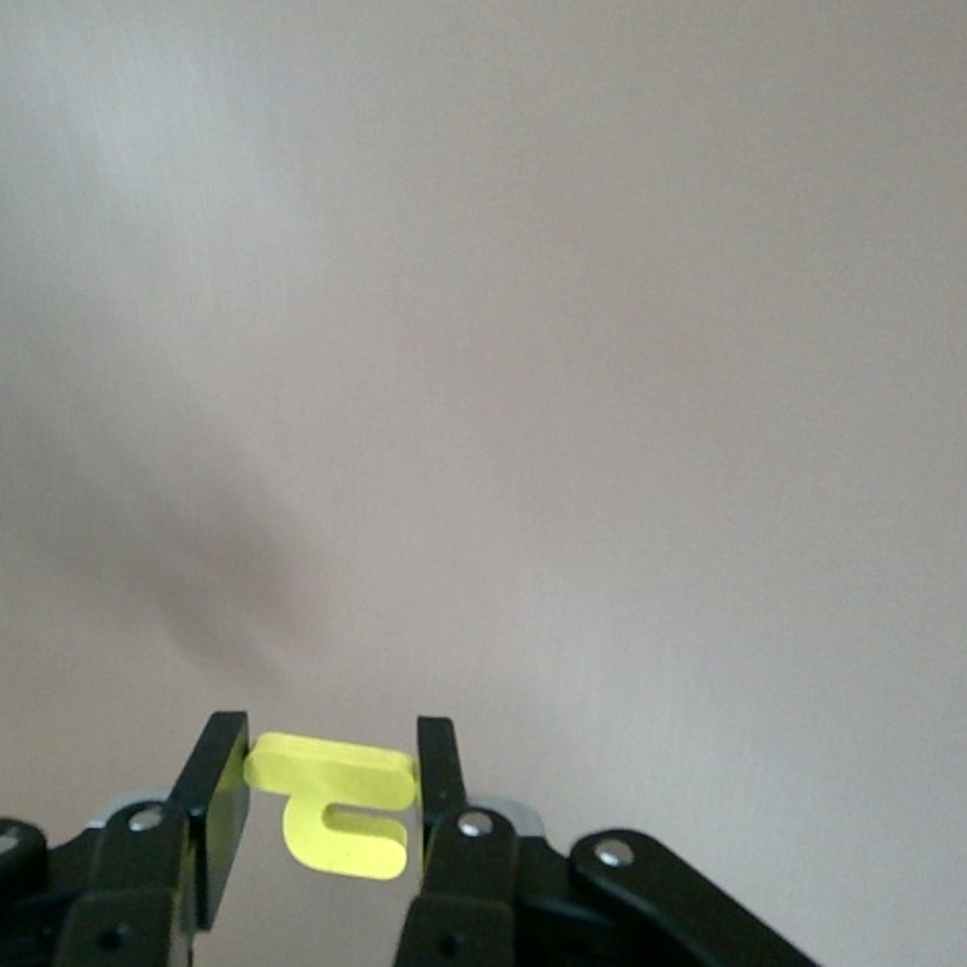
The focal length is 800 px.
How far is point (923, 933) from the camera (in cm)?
24.3
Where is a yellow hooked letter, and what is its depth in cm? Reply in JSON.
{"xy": [326, 806], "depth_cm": 14.1}
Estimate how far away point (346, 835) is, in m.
0.141
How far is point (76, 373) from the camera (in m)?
0.219
